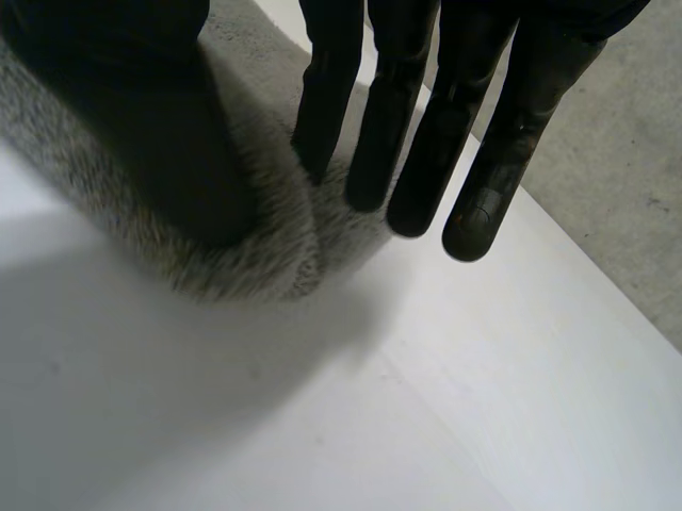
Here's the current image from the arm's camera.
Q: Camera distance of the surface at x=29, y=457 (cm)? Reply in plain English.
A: Seen from the camera, the surface at x=29, y=457 lies at a depth of 8.1 centimetres.
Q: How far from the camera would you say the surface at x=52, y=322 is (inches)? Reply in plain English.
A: In this image, the depth of the surface at x=52, y=322 is roughly 3.9 inches.
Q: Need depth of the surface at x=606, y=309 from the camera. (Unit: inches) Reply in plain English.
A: The estimated depth of the surface at x=606, y=309 from the camera is 18.2 inches.
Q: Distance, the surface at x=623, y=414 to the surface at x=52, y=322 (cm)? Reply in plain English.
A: As the crow flies, the surface at x=623, y=414 to the surface at x=52, y=322 is 34.3 centimetres.
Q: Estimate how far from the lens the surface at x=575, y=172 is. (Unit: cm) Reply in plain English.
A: The depth of the surface at x=575, y=172 is 58.9 centimetres.
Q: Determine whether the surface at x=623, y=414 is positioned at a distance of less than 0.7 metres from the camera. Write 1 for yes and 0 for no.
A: 1
